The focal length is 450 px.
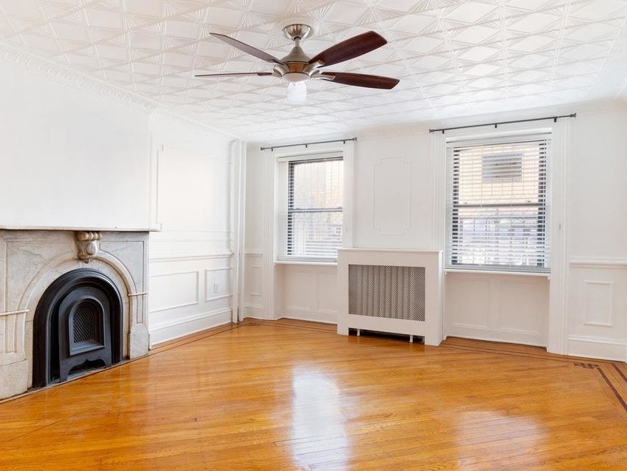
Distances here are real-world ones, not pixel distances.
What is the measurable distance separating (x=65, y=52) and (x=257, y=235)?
12.0 feet

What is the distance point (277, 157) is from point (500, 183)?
289cm

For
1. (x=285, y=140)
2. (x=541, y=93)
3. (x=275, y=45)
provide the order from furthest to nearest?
1. (x=285, y=140)
2. (x=541, y=93)
3. (x=275, y=45)

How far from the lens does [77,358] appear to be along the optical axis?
11.9 ft

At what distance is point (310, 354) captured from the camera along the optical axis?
4574 millimetres

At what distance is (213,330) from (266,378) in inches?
79.1

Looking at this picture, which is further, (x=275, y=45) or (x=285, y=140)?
(x=285, y=140)

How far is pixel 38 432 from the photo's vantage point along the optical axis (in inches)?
101

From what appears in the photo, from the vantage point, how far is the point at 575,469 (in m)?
2.41

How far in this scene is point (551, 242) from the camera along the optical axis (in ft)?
16.3

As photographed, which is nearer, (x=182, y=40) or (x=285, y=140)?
(x=182, y=40)

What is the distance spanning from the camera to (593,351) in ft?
15.6

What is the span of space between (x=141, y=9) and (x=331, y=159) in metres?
3.79

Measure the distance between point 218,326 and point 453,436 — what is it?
3.71m

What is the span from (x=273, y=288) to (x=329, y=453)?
3977 millimetres

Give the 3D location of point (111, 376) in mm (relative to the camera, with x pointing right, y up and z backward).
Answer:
(-1723, -1201, -3653)

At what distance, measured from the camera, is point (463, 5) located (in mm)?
2746

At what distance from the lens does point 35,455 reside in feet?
7.51

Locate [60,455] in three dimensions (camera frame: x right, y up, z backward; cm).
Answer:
(-138, -120, -230)

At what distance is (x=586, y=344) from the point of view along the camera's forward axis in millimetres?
4782

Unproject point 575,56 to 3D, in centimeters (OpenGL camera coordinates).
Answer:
(191, 131, -353)

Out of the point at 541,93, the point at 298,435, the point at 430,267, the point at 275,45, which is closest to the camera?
the point at 298,435

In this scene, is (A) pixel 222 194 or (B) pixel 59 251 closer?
(B) pixel 59 251
